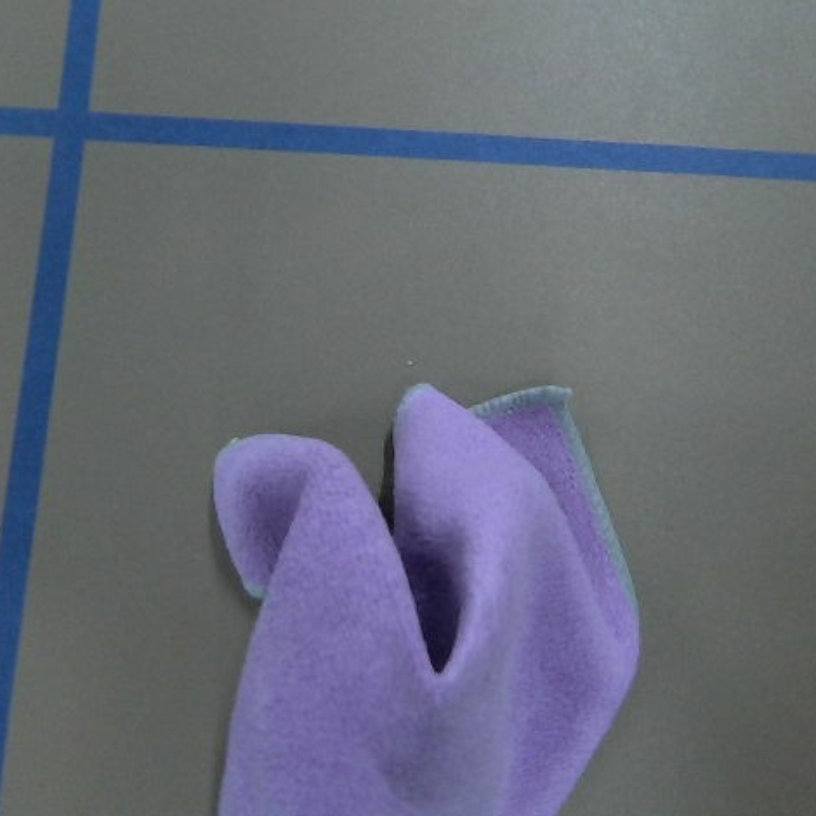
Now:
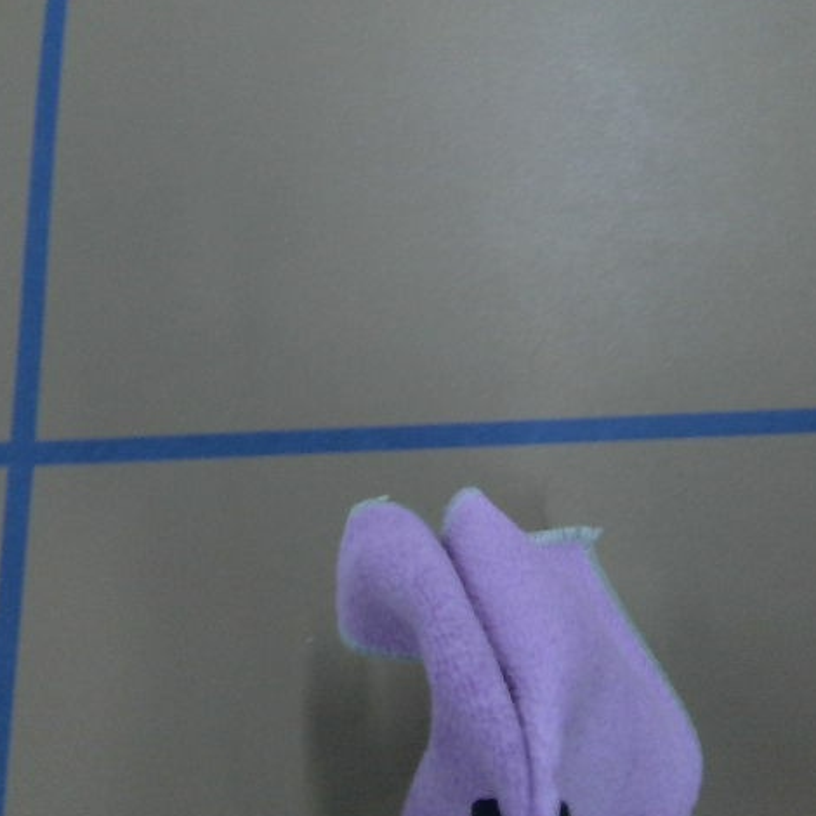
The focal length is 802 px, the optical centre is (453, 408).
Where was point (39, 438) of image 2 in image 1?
[91, 108]
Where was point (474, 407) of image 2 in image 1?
[612, 123]
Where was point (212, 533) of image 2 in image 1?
[296, 236]
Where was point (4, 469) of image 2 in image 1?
[49, 141]
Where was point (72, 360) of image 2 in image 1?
[136, 23]
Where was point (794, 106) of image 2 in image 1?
out of view
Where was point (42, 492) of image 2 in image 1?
[94, 171]
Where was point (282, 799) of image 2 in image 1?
hidden
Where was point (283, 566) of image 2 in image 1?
[379, 281]
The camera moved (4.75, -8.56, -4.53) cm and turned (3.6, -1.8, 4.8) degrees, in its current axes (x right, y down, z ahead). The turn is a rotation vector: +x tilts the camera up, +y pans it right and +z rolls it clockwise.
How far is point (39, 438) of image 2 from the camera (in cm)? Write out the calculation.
Match in image 1: (91, 108)
Lens distortion: small
With the camera's turn undone = (91, 108) rotated by (-3.6, 1.8, -4.8) degrees = (107, 197)
Disparity in y = 197 − 438 = -241 px
Pixels from centre = 197 − 408 = -211 px
Depth = (focal length × move down − pixels from centre × move ahead) ÷ disparity = (802 × (-8.56) − (-211) × (-4.53)) ÷ (-241) = (-6865.12 − 955.83) ÷ (-241) = -7820.95 ÷ (-241) = 32.5 cm
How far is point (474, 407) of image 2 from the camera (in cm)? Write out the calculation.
Match in image 1: (612, 123)
Lens distortion: small
With the camera's turn undone = (612, 123) rotated by (-3.6, 1.8, -4.8) degrees = (613, 164)
Disparity in y = 164 − 407 = -243 px
Pixels from centre = 164 − 408 = -244 px
Depth = (focal length × move down − pixels from centre × move ahead) ÷ disparity = (802 × (-8.56) − (-244) × (-4.53)) ÷ (-243) = (-6865.12 − 1105.32) ÷ (-243) = -7970.44 ÷ (-243) = 32.8 cm
